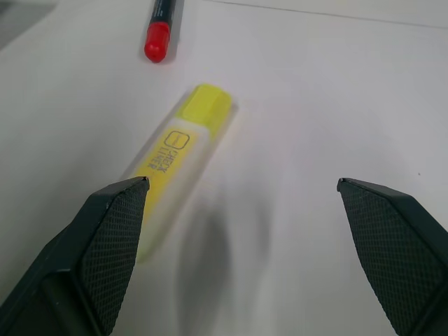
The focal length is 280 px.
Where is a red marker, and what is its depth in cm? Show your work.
Location: (159, 29)
Edge pixels: (148, 28), (170, 32)
Size in pixels = √((170 - 148)² + (32 - 28)²) = 22 px
Actual size ≈ 1.8 cm
Depth = focal length × actual size / size in pixels = 280 × 1.8 / 22 = 22.9 cm
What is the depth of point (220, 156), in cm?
18.8
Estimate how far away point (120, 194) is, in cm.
7.7
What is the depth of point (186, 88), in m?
0.226
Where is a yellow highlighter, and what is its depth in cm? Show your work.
Location: (171, 164)
Edge pixels: (144, 155), (193, 183)
Size in pixels = √((193 - 144)² + (183 - 155)²) = 56 px
Actual size ≈ 3.3 cm
Depth = focal length × actual size / size in pixels = 280 × 3.3 / 56 = 16.5 cm
